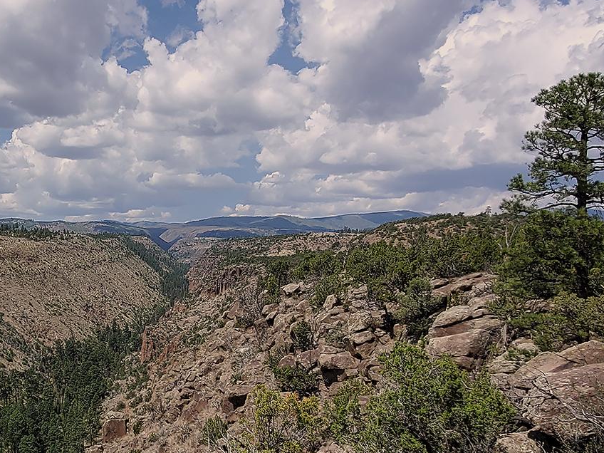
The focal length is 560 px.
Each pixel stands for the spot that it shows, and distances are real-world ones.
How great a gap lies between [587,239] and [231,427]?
757 inches

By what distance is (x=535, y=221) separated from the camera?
3433 cm

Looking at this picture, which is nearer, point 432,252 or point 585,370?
point 585,370

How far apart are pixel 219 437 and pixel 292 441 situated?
21.9 ft

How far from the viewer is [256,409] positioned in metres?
15.4

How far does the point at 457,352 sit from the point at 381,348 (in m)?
7.90

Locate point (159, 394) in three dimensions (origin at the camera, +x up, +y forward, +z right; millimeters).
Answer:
(-19505, 62532, -16666)

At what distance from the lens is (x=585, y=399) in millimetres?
18995

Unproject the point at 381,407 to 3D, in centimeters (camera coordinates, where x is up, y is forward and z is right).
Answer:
(-613, 2062, 207)

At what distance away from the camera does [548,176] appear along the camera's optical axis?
3253cm

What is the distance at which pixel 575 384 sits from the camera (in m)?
19.8

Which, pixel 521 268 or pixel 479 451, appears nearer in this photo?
pixel 479 451

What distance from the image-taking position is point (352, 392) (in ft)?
91.6

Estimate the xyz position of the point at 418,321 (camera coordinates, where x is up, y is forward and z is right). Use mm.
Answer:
(-6574, 42548, 6267)

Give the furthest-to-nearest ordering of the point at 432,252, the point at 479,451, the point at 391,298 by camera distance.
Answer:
1. the point at 432,252
2. the point at 391,298
3. the point at 479,451

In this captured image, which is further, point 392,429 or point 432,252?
point 432,252

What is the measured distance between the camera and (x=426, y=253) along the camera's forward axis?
196 feet

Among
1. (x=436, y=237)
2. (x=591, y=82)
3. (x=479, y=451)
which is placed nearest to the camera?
(x=479, y=451)

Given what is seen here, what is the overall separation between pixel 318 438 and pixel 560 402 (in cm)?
785

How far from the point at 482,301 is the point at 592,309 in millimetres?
11235

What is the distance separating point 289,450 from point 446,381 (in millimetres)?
7797

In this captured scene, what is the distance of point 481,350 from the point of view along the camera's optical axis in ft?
107

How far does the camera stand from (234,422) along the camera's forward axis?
31684 mm
